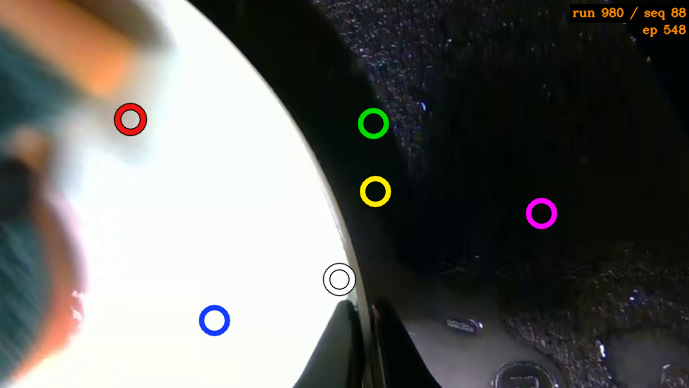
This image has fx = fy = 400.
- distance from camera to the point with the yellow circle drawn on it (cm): 9.0
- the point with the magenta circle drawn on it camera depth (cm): 8.6
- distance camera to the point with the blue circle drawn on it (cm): 10.9
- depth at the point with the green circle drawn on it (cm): 8.8
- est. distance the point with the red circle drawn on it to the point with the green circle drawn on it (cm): 6.1
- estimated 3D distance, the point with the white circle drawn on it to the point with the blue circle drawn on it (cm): 3.8
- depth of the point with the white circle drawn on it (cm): 9.7
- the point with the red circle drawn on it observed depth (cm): 10.0
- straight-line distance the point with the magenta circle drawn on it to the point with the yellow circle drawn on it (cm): 3.7
